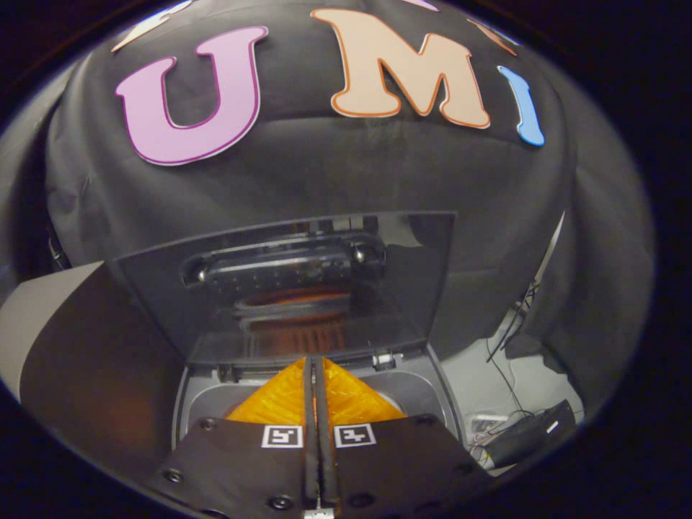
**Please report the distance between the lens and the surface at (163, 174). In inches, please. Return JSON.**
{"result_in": 11.8}

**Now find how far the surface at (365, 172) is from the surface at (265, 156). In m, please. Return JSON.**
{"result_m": 0.174}

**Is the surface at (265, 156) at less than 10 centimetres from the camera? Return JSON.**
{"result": false}

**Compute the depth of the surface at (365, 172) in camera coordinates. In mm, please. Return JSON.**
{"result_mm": 390}

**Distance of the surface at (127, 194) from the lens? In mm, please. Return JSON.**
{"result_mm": 291}

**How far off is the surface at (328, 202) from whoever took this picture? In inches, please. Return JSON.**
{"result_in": 16.2}

